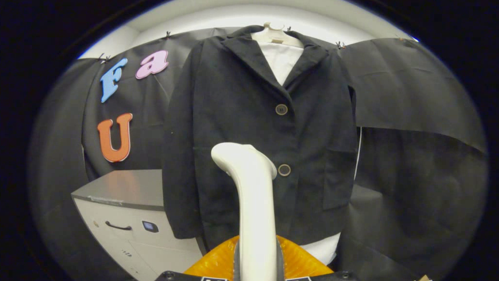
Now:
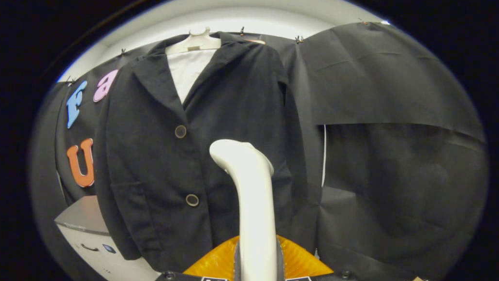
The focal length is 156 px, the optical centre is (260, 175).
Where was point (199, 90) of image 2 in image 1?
[297, 79]
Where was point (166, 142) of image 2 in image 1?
[267, 116]
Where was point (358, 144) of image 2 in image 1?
[389, 147]
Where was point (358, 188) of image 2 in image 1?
[384, 188]
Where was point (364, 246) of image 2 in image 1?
[382, 244]
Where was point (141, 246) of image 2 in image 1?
[210, 221]
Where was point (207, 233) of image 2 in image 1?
[289, 203]
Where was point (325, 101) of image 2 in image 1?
[364, 106]
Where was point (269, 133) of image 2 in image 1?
[345, 126]
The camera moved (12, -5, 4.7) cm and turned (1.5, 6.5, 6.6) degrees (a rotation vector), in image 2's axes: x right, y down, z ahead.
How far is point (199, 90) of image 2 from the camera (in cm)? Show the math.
Match in image 1: (297, 79)
Lens distortion: too large to triangulate
Depth by eye ≈ 21.4 cm
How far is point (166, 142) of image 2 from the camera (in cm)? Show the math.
Match in image 1: (267, 116)
Lens distortion: too large to triangulate
Depth by eye ≈ 21.0 cm
